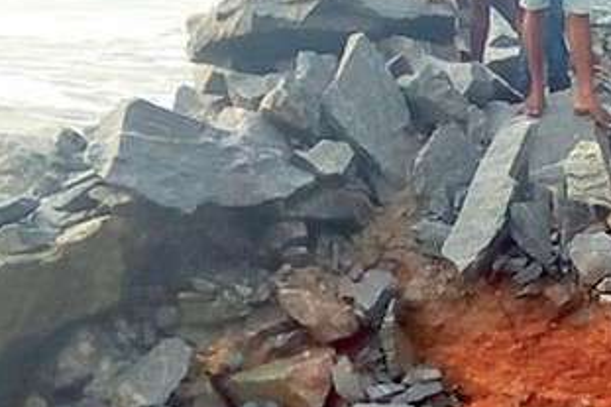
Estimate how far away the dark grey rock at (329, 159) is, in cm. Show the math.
Edge pixels: (295, 153), (355, 153)
Physical span ~ 33.7 cm
Span in pixels = 355 - 295 = 60 px
Focal length ~ 1370 px
Distance = focal length * physical span / span in pixels = 1370 * 33.7 / 60 = 769.5 cm
